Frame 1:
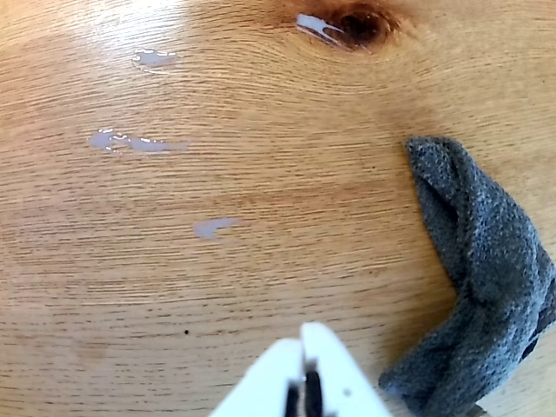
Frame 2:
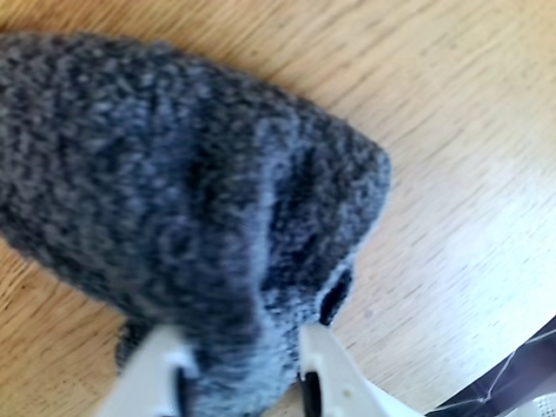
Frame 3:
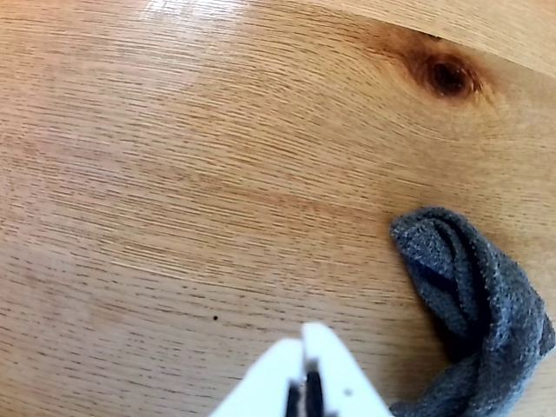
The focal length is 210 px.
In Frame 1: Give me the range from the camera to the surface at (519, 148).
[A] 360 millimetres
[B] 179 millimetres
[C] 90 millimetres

[C]

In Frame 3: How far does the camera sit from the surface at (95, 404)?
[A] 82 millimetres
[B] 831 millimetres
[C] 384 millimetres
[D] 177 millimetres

[A]

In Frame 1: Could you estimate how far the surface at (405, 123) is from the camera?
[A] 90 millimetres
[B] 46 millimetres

[A]

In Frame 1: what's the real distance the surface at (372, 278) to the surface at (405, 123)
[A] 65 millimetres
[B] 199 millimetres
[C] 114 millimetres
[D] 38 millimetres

[A]

